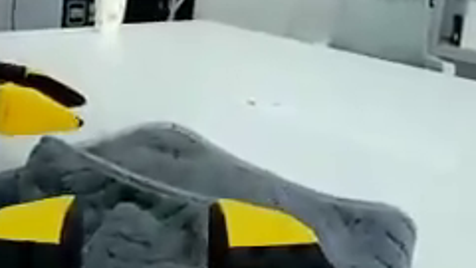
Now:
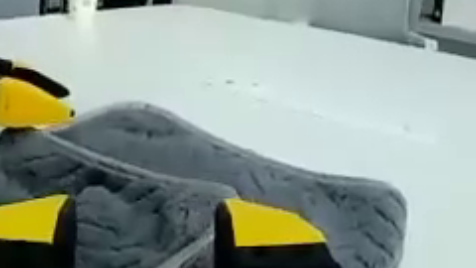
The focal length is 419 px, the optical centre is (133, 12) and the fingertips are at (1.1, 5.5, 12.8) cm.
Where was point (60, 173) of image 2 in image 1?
[91, 188]
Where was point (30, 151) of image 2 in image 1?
[62, 166]
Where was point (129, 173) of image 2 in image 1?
[158, 190]
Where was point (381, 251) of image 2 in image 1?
out of view
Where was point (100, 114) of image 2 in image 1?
[129, 132]
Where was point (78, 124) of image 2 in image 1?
[107, 140]
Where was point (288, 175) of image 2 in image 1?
[306, 197]
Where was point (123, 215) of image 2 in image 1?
[155, 230]
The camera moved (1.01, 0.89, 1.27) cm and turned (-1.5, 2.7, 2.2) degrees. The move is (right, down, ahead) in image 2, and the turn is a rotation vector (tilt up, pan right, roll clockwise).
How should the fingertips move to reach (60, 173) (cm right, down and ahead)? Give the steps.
Match in image 1: (91, 188)
Lens distortion: too large to triangulate
Depth by eye ~ 21.3 cm
Right of the camera ~ -3.9 cm
Down from the camera ~ 8.7 cm
From the fingertips = (right, down, depth) - fingertips = (-3.9, 8.7, 21.3) - (1.1, 5.5, 12.8) = (-5.0, 3.2, 8.5) cm
If I closed now, would that point be between the fingertips? no
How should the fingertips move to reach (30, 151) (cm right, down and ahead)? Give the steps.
Match in image 1: (62, 166)
Lens distortion: too large to triangulate
Depth by eye ~ 22.1 cm
Right of the camera ~ -5.7 cm
Down from the camera ~ 7.8 cm
From the fingertips = (right, down, depth) - fingertips = (-5.7, 7.8, 22.1) - (1.1, 5.5, 12.8) = (-6.8, 2.3, 9.3) cm
If I closed now, would that point be between the fingertips? no
